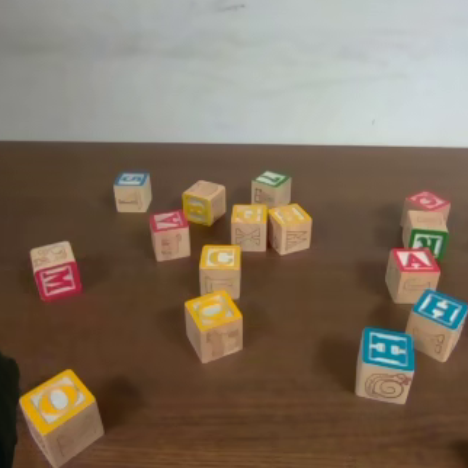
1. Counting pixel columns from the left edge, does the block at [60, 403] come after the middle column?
No
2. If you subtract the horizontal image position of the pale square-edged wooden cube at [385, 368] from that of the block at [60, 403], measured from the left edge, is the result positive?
No
